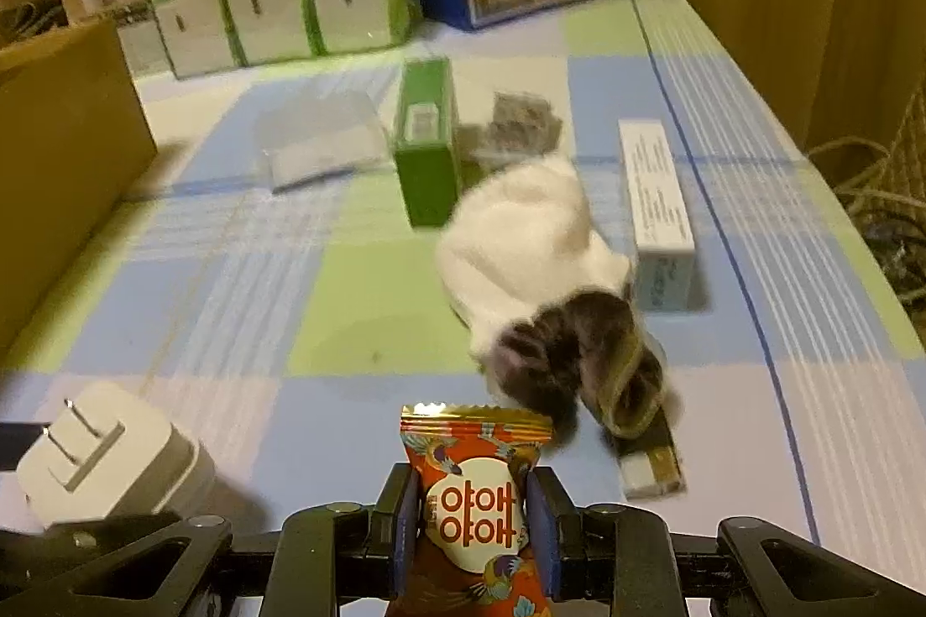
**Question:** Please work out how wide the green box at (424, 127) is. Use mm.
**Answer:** It's about 33 millimetres across.

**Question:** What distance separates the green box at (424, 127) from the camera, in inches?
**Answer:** I'd estimate 13.1 inches.

